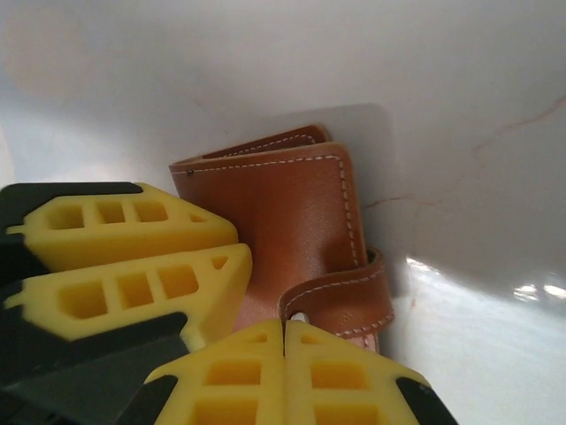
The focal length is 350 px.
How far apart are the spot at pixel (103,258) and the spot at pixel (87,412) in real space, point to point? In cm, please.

Roughly 4.0 centimeters

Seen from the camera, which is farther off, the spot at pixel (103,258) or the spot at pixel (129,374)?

The spot at pixel (103,258)

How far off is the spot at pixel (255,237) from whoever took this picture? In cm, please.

Roughly 12.1 centimeters

